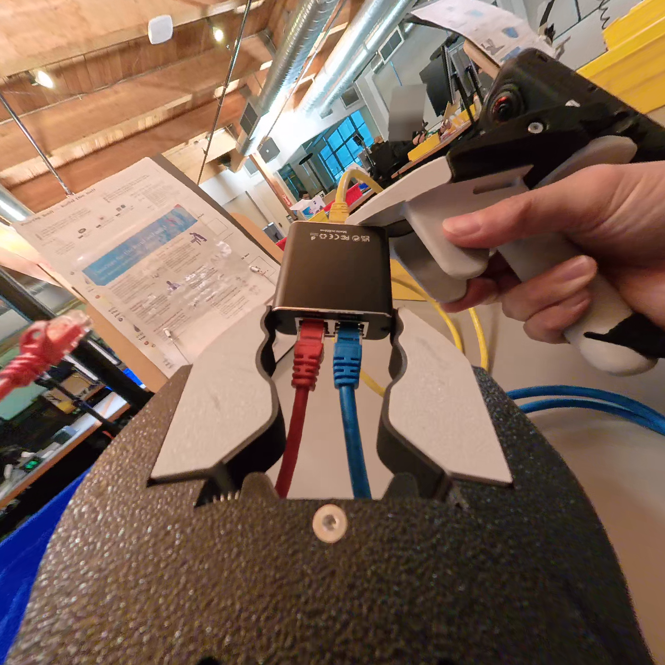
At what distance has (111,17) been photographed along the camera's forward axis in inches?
97.30

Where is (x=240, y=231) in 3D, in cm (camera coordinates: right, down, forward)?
(-18.6, -20.3, 56.4)

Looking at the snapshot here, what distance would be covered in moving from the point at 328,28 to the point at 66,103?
393.8 cm

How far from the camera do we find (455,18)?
0.923m

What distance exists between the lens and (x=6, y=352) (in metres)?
4.487

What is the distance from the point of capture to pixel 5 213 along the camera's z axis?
9.659 ft

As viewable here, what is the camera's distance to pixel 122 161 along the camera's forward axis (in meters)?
4.475

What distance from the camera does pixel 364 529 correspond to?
0.048 metres

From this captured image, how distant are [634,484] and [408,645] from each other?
17.7cm

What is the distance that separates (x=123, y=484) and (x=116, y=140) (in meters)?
6.245

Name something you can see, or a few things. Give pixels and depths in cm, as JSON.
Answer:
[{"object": "switch", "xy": [333, 273], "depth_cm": 12.8}]

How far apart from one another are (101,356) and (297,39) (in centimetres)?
474.4

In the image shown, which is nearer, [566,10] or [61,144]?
[61,144]

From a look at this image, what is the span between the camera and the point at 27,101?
2946mm

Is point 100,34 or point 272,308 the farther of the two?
point 100,34

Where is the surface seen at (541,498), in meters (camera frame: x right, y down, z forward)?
(0.042, 0.034, 0.056)

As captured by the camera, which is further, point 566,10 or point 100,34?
point 566,10

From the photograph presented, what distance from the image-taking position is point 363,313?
4.56 inches
